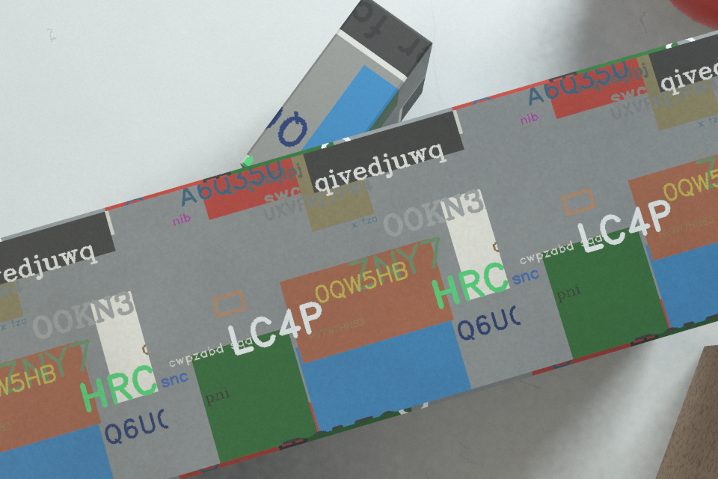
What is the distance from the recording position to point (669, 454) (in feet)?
1.82

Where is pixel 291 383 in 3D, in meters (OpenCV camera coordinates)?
(-0.012, 0.026, 0.265)

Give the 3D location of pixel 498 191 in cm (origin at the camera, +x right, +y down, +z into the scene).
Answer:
(2.5, -0.9, 26.8)

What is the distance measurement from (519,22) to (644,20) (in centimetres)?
4.9

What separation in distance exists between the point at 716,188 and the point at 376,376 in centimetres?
7.0

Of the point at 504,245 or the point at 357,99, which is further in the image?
the point at 357,99

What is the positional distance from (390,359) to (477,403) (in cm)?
30.5

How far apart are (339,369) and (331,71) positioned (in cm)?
23.7

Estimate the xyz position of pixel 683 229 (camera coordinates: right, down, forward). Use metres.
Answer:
(0.059, -0.002, 0.267)

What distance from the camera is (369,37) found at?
1.604 feet

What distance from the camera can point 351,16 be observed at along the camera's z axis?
1.606 feet

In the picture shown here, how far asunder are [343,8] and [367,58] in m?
0.10

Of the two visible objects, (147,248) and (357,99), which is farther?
(357,99)

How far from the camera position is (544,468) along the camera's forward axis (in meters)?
0.56

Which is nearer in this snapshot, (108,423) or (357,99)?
(108,423)

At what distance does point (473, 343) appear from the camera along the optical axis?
0.27m

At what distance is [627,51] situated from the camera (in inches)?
22.73

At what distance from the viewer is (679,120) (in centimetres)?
26.9

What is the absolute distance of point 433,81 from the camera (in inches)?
22.69

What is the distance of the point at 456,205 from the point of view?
0.27 meters
